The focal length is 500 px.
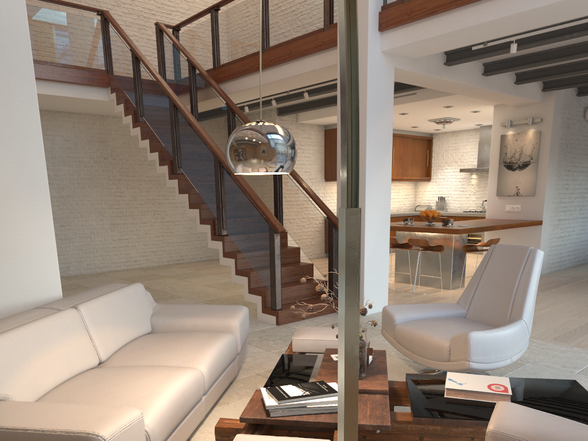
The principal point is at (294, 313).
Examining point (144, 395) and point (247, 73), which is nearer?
point (144, 395)

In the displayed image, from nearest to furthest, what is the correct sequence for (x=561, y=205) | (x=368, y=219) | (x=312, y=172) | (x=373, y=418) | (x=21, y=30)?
(x=373, y=418), (x=21, y=30), (x=368, y=219), (x=561, y=205), (x=312, y=172)

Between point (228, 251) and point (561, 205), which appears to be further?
point (561, 205)

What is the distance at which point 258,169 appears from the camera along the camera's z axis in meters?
2.12

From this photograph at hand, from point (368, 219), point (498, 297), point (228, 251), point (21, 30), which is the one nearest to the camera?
point (21, 30)

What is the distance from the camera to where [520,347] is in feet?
11.3

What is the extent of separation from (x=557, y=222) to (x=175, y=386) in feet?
26.6

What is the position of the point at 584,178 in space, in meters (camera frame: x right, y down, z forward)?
(5.23, -2.44, 9.02)

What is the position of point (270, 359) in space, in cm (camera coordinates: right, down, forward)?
(-21, 40, 438)

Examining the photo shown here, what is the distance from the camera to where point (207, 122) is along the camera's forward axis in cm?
754

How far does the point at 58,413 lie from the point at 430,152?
39.8 ft

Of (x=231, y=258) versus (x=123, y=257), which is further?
(x=123, y=257)

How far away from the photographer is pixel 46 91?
7248 mm

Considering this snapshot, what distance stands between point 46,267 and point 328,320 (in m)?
3.07

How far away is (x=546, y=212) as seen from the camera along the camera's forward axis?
8.24 meters

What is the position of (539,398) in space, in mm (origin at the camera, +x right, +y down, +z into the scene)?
(1282, 441, 2614)

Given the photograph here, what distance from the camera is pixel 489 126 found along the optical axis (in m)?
11.0

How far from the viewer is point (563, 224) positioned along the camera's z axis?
28.7 ft

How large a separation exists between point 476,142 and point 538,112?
3768mm

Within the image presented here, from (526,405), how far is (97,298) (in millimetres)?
2657

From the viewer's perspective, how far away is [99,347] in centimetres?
315

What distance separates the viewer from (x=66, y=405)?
227 cm

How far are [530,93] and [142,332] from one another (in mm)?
7030
